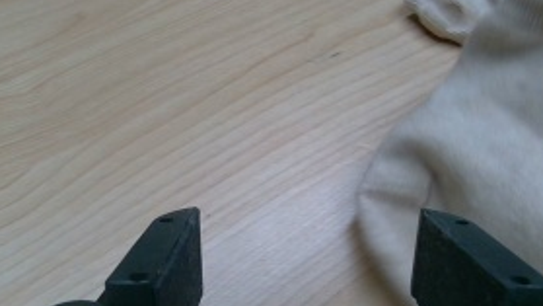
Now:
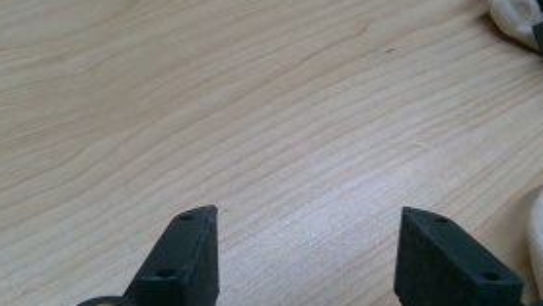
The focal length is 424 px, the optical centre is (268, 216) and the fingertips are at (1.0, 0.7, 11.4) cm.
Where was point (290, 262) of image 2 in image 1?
[236, 271]
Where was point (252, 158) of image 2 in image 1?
[198, 170]
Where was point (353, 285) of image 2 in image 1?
[298, 291]
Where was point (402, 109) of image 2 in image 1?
[348, 112]
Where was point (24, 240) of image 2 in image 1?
out of view
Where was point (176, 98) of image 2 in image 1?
[122, 113]
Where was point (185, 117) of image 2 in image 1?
[132, 132]
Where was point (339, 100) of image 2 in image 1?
[286, 106]
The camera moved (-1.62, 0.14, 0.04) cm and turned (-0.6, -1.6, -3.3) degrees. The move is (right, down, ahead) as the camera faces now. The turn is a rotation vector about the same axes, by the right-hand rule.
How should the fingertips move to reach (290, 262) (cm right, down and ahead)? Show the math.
Same point in image 1: (236, 271)
Lens distortion: small
Without the rotation = (236, 271) rotated by (0.6, 1.6, 3.3) degrees = (245, 265)
Parallax in x = 245 - 290 = -45 px
Pixels from centre = 245 - 268 = -23 px
Depth = (focal length * move right - pixels from centre * move ahead) / parallax = (424 * (-1.62) - (-23) * 0.04) / (-45) = (-686.88 - (-0.92)) / (-45) = -685.96 / (-45) = 15.2 cm
Right of the camera = (x - centre x) * depth / focal length = (290 - 268) * 15.2 / 424 = 0.8 cm
Down from the camera = (y - centre y) * depth / focal length = (262 - 216) * 15.2 / 424 = 1.6 cm
From the fingertips = (right, down, depth) - fingertips = (0.8, 1.6, 15.2) - (1.0, 0.7, 11.4) = (-0.2, 0.9, 3.8) cm
If I closed now, would that point be between the fingertips? no
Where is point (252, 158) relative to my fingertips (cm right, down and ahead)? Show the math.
Same point in image 1: (198, 170)
Lens distortion: small
Without the rotation = (198, 170) rotated by (0.6, 1.6, 3.3) degrees = (213, 162)
Parallax in x = 213 - 252 = -39 px
Pixels from centre = 213 - 268 = -55 px
Depth = (focal length * move right - pixels from centre * move ahead) / parallax = (424 * (-1.62) - (-55) * 0.04) / (-39) = (-686.88 - (-2.2)) / (-39) = -684.68 / (-39) = 17.6 cm
Right of the camera = (x - centre x) * depth / focal length = (252 - 268) * 17.6 / 424 = -0.7 cm
Down from the camera = (y - centre y) * depth / focal length = (158 - 216) * 17.6 / 424 = -2.4 cm
From the fingertips = (right, down, depth) - fingertips = (-0.7, -2.4, 17.6) - (1.0, 0.7, 11.4) = (-1.7, -3.1, 6.2) cm
If I closed now, would that point be between the fingertips? no
